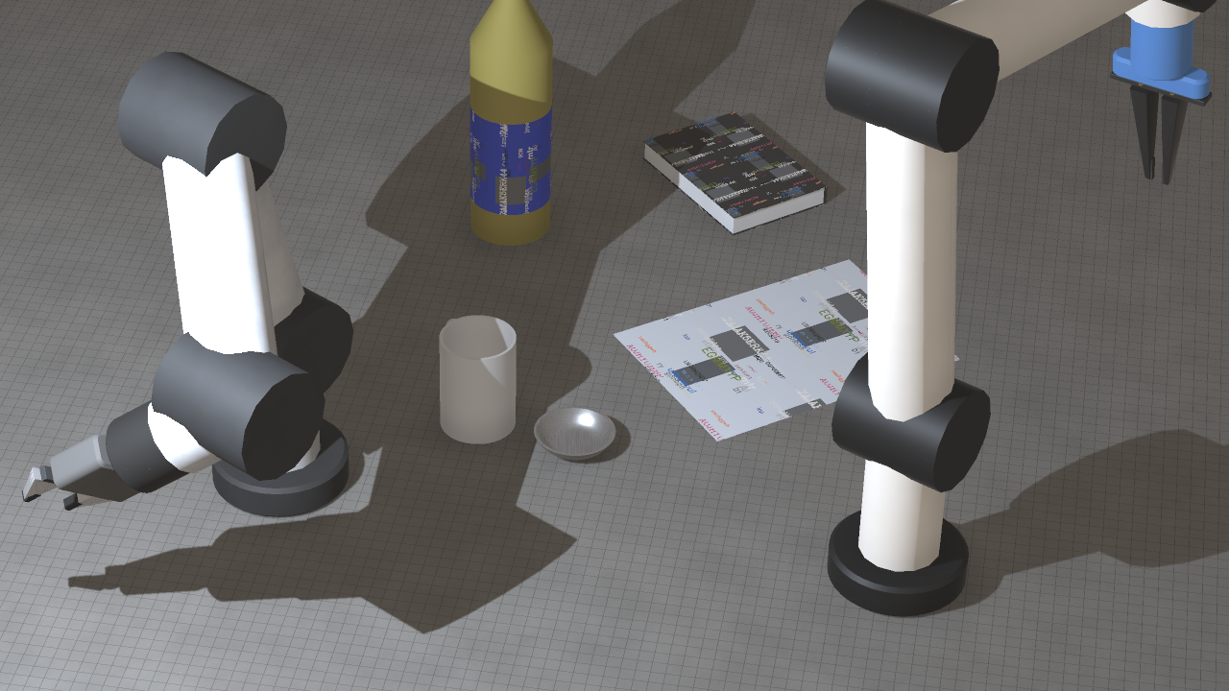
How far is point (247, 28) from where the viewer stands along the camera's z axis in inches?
153.33

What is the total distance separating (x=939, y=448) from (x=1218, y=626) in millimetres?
345

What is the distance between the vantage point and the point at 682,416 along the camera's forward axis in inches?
129.36

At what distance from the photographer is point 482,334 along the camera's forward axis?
10.665 feet

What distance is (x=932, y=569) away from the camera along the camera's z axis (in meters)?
3.042

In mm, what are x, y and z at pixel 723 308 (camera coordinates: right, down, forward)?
(116, -39, 3441)

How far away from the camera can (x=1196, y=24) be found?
155.74 inches

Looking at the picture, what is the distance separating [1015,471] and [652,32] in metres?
0.922

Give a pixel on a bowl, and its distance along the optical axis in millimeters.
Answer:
(574, 432), 3253 millimeters

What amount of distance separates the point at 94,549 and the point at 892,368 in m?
0.790

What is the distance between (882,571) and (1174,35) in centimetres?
59.3

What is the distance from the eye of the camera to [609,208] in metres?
3.593

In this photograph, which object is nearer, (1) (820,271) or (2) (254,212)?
(2) (254,212)

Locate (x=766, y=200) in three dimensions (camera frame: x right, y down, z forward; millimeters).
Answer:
(168, -160, 3572)

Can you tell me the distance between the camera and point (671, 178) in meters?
3.638

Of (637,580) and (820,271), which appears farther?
(820,271)

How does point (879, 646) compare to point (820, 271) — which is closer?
point (879, 646)

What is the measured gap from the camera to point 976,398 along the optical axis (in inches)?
116.07
